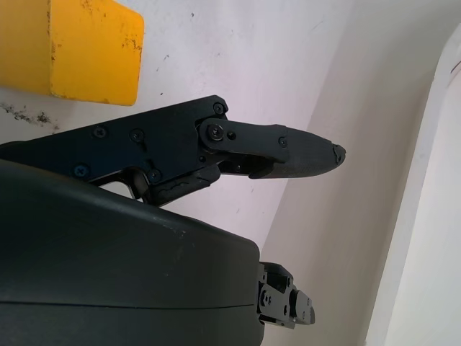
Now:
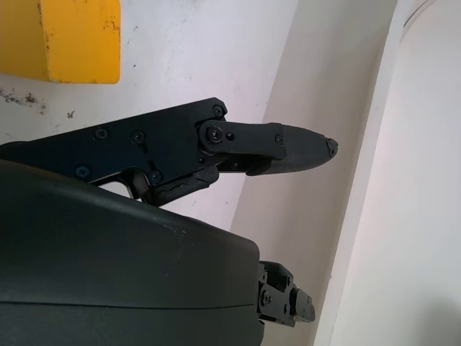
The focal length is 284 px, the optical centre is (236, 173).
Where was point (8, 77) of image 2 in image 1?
[21, 94]
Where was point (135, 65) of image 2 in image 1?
[161, 94]
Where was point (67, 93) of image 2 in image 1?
[84, 115]
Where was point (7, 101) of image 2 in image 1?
[16, 118]
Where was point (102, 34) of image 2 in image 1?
[120, 52]
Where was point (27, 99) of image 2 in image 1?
[39, 118]
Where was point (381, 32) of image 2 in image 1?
[425, 79]
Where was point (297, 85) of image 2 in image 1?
[333, 127]
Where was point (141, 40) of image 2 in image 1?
[171, 69]
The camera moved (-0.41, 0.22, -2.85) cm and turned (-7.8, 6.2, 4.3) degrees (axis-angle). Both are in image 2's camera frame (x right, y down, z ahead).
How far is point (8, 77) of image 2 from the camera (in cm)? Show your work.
Match in image 1: (21, 94)
Lens distortion: small
Without the rotation = (21, 94) rotated by (7.8, -6.2, -4.3) degrees = (-52, 61)
Disparity in x = -52 - 8 = -60 px
Pixels from centre = -52 - 236 = -288 px
Depth = (focal length * move right - pixels from centre * move ahead) / disparity = (284 * (-0.41) - (-288) * (-2.85)) / (-60) = (-116.44 - 820.8) / (-60) = -937.24 / (-60) = 15.6 cm
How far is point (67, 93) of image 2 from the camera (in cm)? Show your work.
Match in image 1: (84, 115)
Lens distortion: small
Without the rotation = (84, 115) rotated by (7.8, -6.2, -4.3) degrees = (29, 82)
Disparity in x = 29 - 67 = -38 px
Pixels from centre = 29 - 236 = -207 px
Depth = (focal length * move right - pixels from centre * move ahead) / disparity = (284 * (-0.41) - (-207) * (-2.85)) / (-38) = (-116.44 - 589.95) / (-38) = -706.39 / (-38) = 18.6 cm
